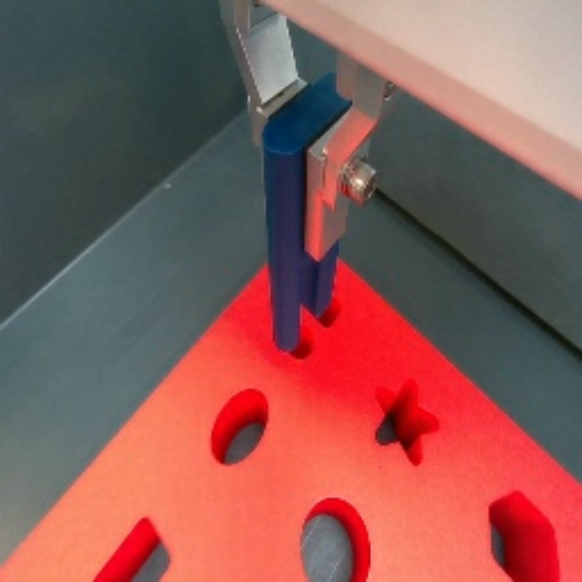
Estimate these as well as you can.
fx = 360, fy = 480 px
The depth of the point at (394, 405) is 23.2 centimetres.
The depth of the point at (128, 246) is 31.5 centimetres.
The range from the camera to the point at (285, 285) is 15.5 centimetres.
